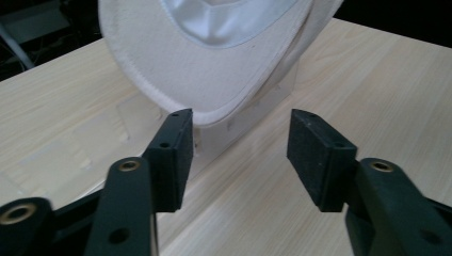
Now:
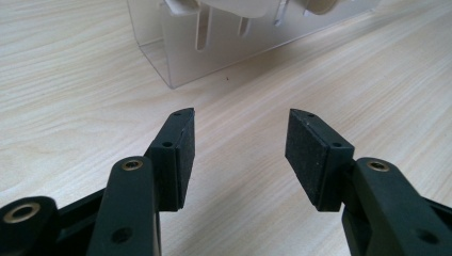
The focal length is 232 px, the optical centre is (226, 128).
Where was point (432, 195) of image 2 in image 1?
out of view
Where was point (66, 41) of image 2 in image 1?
out of view
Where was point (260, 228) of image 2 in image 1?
out of view
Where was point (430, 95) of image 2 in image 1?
hidden
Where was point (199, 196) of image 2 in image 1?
out of view
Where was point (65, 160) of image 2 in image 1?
out of view
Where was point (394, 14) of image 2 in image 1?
[316, 90]
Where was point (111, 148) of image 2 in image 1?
out of view
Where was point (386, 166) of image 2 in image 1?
on the gripper
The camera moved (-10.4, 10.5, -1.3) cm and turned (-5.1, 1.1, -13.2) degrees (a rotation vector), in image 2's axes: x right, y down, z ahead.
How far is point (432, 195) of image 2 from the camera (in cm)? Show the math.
Match in image 1: out of view, so can't triangulate
Depth ≈ 15.4 cm
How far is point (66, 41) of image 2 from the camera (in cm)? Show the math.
Match in image 1: out of view, so can't triangulate
Depth ≈ 21.0 cm
